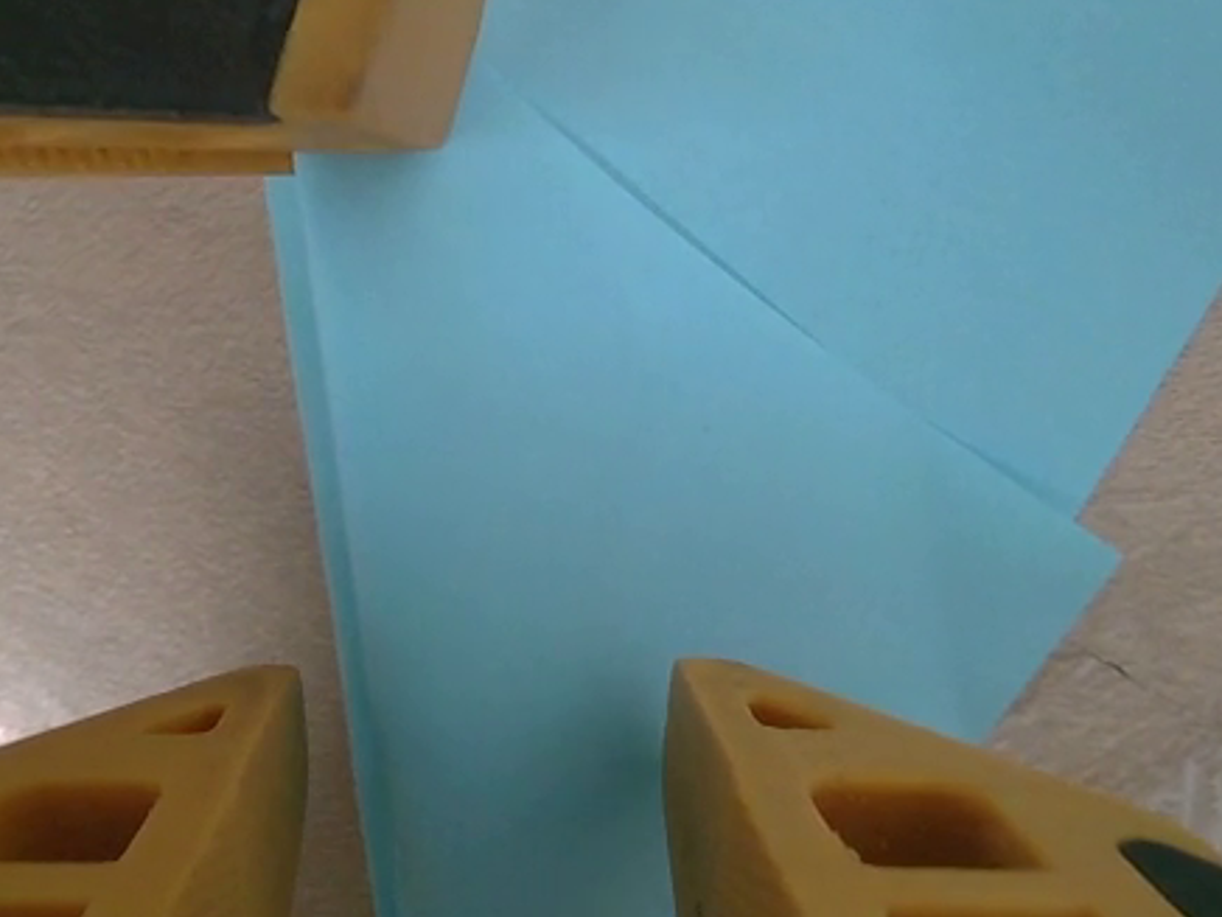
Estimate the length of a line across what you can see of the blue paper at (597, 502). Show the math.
Actual span ≈ 6.2 cm
Opposite edges: (365, 806), (754, 298)
Span in the image = sqrt((754 - 365)^2 + (806 - 298)^2) = 640 px
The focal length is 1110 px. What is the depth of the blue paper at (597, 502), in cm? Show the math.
Depth = focal length * actual span / span in the image = 1110 * 6.2 / 640 = 10.8 cm
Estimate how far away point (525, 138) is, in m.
0.112
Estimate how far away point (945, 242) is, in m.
0.108
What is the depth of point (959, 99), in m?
0.109
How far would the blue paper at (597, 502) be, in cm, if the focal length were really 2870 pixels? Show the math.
Depth = focal length * actual span / span in the image = 2870 * 6.2 / 640 = 27.8 cm
